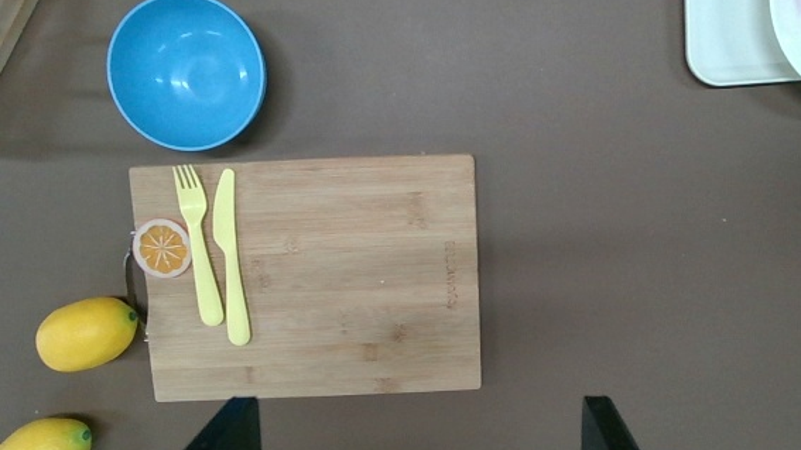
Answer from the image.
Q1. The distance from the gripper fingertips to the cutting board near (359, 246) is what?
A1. 379 mm away.

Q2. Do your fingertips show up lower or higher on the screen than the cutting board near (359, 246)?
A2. The fingertips are lower in the photo.

